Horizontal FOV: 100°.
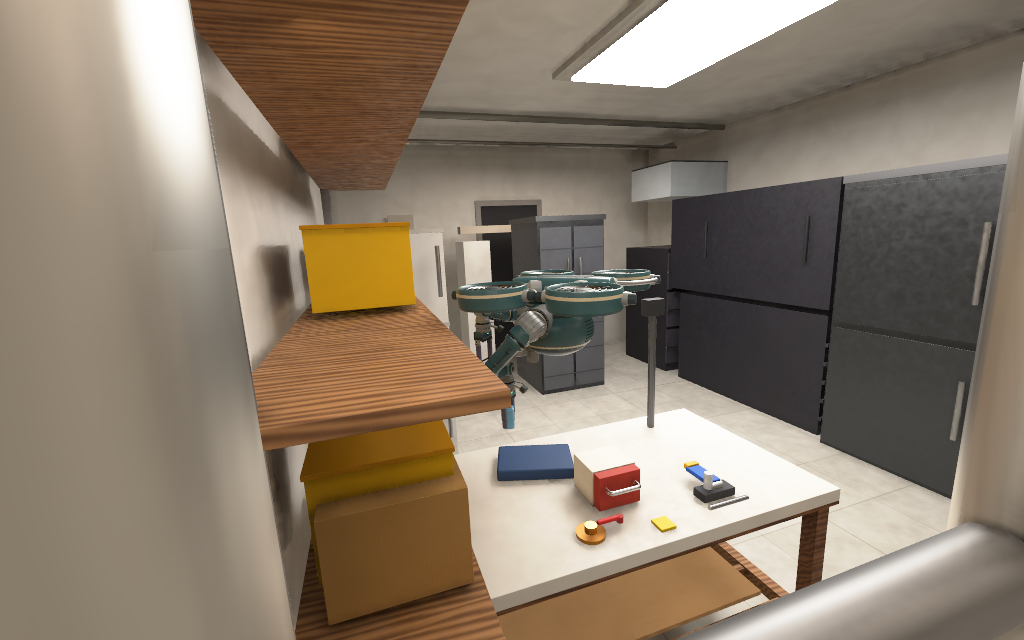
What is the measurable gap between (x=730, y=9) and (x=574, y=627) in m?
3.188

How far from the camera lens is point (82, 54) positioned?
5.1 cm

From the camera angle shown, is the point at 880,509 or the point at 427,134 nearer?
the point at 880,509

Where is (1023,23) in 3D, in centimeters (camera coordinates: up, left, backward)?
(208.2, -359.2, -304.1)

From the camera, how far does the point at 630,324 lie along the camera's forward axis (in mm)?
6555

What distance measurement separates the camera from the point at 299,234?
2.471 m

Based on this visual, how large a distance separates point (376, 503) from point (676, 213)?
522.3 centimetres

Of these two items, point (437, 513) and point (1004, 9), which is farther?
point (1004, 9)

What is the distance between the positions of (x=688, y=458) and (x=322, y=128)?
6.435 ft

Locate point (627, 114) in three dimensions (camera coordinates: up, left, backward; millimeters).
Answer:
(2350, -1321, -4952)

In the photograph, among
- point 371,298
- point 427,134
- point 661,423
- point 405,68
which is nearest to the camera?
point 405,68

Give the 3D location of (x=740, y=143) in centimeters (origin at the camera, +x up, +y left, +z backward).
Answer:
(223.7, -289.7, -548.9)

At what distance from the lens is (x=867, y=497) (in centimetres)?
301.7

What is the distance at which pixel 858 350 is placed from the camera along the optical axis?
339.1 centimetres

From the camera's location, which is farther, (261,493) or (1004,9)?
(1004,9)

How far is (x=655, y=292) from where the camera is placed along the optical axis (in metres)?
5.908

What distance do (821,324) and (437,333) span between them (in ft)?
12.693

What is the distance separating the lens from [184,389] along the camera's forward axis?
0.063 metres

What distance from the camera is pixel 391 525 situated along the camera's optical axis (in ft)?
3.437

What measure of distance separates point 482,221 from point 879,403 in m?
5.015

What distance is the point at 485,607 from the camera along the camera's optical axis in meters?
1.089

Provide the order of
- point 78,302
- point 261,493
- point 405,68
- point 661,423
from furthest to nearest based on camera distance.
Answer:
point 661,423 → point 405,68 → point 261,493 → point 78,302

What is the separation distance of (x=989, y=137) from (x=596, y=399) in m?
3.941
